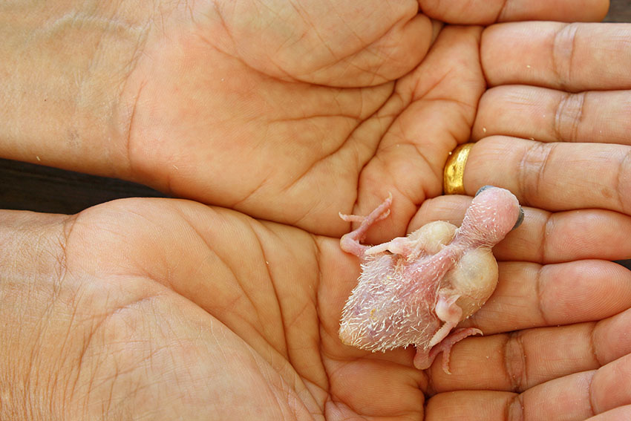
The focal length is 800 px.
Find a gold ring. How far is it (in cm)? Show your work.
Position in the image: (456, 170)
Opposite edges: (450, 194), (462, 144)
Size in pixels = √((462 - 450)² + (194 - 144)²) = 51 px
Physical size ≈ 1.8 cm
Distance from the camera = focal length × physical size / size in pixels = 800 × 1.8 / 51 = 28.2 cm
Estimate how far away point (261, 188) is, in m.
0.264
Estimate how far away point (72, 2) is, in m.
0.262
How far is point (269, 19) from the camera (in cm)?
25.5
